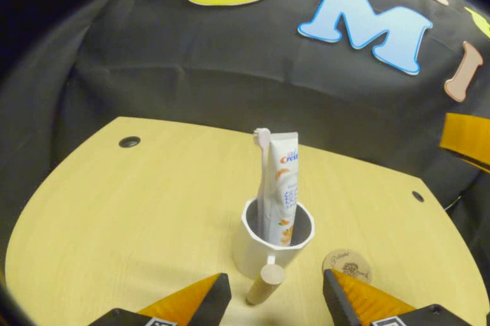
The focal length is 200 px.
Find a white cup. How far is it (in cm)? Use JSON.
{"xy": [251, 250], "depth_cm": 21.5}
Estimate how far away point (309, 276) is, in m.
0.282
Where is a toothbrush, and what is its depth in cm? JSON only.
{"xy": [260, 133], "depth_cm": 18.7}
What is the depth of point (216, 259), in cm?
26.9
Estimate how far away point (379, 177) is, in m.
0.611
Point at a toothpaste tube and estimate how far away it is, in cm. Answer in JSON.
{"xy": [282, 157], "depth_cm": 18.5}
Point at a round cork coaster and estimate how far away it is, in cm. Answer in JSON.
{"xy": [344, 260], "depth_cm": 32.4}
